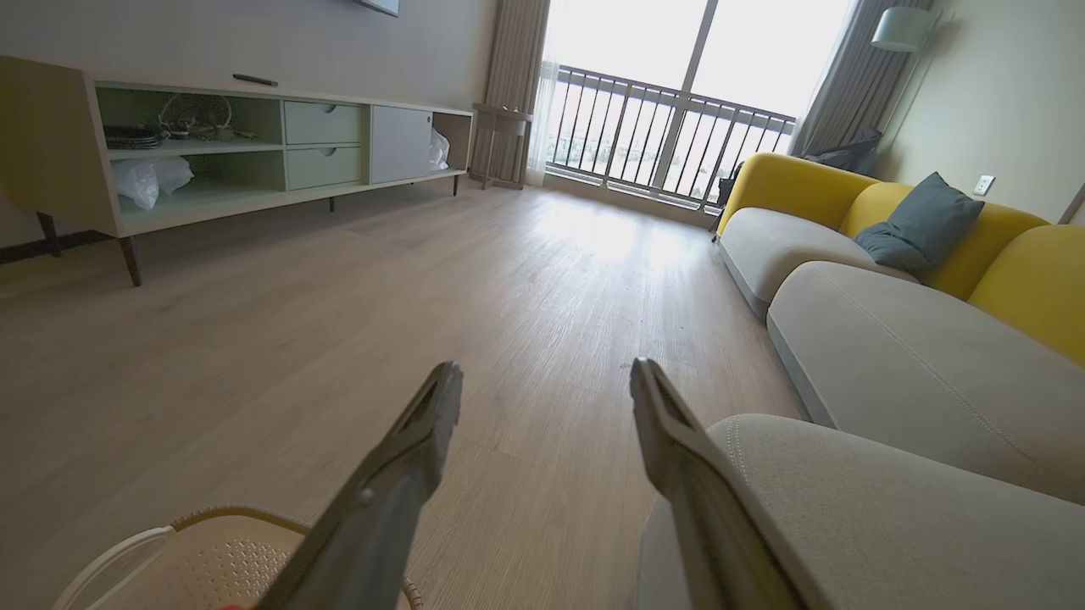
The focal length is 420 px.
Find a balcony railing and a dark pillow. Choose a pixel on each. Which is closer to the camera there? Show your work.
Balcony railing: at (649, 138), depth ≈ 336.4 cm
Dark pillow: at (932, 219), depth ≈ 141.0 cm
Compare the depths: 141.0 < 336.4
Answer: dark pillow
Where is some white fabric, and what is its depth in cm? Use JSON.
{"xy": [932, 382], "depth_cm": 72.9}
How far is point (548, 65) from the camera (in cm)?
320.3
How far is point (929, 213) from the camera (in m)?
1.44
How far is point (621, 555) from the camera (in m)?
0.67
